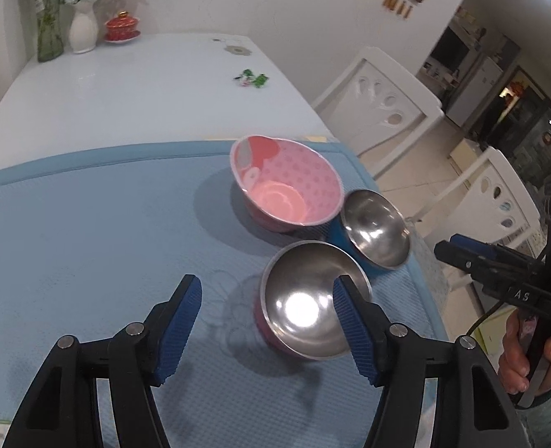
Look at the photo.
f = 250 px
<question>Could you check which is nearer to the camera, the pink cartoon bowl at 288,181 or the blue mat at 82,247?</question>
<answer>blue mat</answer>
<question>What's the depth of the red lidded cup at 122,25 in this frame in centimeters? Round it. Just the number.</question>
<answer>44</answer>
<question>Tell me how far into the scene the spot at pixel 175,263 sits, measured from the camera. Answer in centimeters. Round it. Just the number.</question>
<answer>26</answer>
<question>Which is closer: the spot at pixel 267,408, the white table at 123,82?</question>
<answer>spot at pixel 267,408</answer>
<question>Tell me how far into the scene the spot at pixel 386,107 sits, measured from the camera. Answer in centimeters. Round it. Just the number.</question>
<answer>65</answer>
